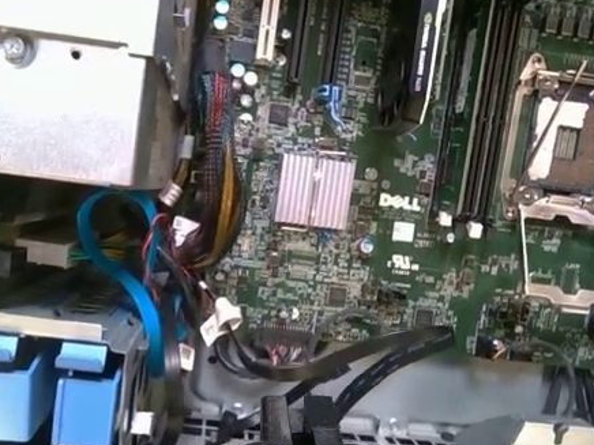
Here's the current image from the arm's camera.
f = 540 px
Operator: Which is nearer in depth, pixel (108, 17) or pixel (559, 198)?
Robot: pixel (108, 17)
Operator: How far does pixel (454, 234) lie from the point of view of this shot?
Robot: 33.7 centimeters
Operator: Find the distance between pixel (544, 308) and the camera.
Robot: 36.1 centimeters
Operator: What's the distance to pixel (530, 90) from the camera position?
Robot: 34.6 centimeters
